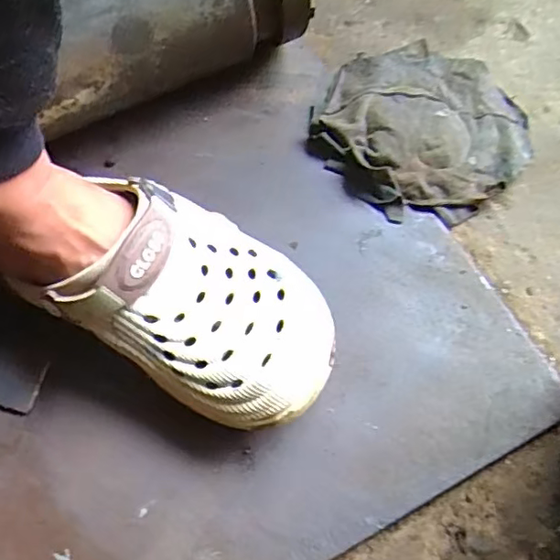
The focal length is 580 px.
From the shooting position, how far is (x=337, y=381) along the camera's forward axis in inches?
15.32

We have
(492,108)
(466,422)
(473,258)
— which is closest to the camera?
(466,422)

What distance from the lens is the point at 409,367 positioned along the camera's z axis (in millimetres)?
393

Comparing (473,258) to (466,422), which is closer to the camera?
(466,422)

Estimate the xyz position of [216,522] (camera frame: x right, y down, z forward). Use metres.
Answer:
(-0.039, 0.149, 0.357)

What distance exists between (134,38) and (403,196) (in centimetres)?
21.9

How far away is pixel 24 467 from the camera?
0.378 metres

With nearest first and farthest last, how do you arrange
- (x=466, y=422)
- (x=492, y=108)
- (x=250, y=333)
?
(x=250, y=333)
(x=466, y=422)
(x=492, y=108)

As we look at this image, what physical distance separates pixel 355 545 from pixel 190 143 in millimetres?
321

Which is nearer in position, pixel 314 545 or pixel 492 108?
pixel 314 545

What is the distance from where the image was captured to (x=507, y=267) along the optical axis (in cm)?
42.8

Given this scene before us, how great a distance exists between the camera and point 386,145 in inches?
17.13

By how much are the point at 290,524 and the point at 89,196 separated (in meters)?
0.233

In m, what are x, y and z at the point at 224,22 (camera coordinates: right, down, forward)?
(-0.039, -0.181, 0.409)

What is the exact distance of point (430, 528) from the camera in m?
0.361

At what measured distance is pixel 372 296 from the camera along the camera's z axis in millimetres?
412

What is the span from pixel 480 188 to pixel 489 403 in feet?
0.540

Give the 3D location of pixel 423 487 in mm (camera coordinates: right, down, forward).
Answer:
(89, 129, 361)

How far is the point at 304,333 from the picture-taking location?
0.345 meters

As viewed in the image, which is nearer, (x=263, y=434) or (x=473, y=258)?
(x=263, y=434)

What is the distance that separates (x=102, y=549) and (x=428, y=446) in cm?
21.3

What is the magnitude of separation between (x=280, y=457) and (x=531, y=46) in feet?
1.348

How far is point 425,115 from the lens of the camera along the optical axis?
44.9cm
